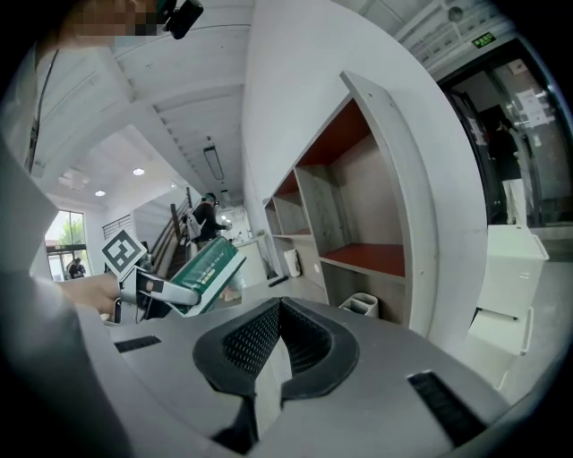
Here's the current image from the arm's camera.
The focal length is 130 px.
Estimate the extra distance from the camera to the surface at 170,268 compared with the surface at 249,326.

About 284.2 cm

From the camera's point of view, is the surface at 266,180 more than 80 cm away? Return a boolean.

True

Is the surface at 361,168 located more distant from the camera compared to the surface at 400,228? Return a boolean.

True

